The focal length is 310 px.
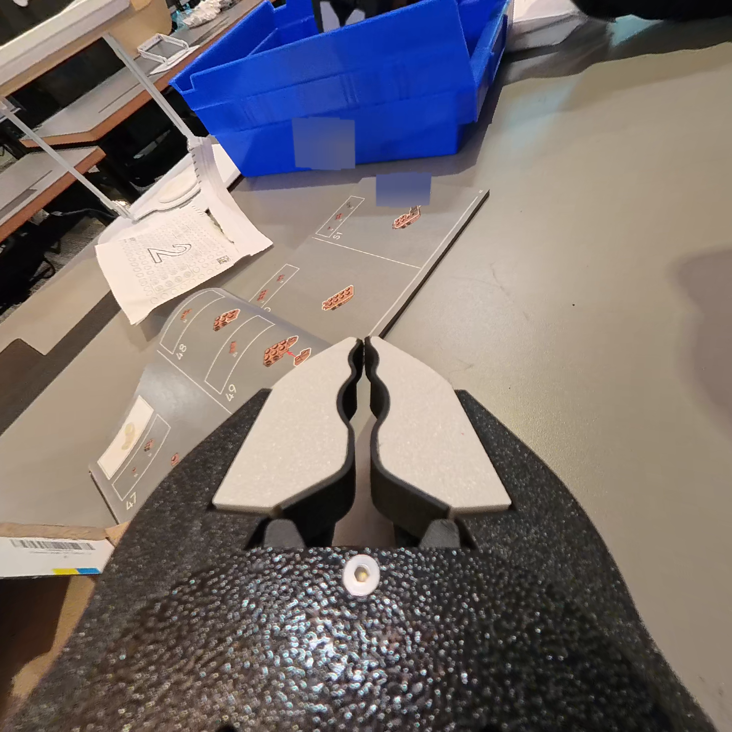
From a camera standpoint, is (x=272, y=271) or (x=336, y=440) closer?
(x=336, y=440)

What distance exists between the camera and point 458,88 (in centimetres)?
23.6

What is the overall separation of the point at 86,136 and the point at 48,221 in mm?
373

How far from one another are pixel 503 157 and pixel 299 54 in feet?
0.611

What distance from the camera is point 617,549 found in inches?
4.72

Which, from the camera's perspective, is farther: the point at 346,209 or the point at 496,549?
the point at 346,209

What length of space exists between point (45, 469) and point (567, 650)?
1.080 ft

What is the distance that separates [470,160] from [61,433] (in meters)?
0.411

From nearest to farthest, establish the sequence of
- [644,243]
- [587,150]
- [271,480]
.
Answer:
[271,480]
[644,243]
[587,150]

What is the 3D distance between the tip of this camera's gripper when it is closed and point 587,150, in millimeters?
250

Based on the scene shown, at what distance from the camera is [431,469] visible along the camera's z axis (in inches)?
2.79

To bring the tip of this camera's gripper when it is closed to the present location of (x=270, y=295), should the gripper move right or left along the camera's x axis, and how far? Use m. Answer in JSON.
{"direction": "left", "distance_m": 0.078}

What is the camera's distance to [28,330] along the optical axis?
34.6 cm

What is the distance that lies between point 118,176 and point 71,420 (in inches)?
73.66

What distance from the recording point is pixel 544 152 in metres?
0.250

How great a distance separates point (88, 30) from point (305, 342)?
447 mm

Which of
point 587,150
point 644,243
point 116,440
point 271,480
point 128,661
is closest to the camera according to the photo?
point 128,661

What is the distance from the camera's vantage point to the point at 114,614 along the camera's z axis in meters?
0.048

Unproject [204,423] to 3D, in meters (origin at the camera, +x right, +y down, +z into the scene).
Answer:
(-0.097, 0.035, 0.185)

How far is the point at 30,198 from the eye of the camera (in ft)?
3.622

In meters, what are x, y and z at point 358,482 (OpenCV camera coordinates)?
(-0.004, 0.061, 0.161)

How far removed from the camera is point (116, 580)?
0.051m

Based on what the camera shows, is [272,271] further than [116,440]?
Yes

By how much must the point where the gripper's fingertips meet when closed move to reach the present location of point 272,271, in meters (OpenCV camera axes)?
(-0.082, -0.073, 0.129)

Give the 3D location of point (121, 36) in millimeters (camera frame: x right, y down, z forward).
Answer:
(-1018, -1370, 1276)

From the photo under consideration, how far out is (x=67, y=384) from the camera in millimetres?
276

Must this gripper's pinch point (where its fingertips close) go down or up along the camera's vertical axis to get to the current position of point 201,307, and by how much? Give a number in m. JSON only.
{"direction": "up", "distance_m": 0.029}
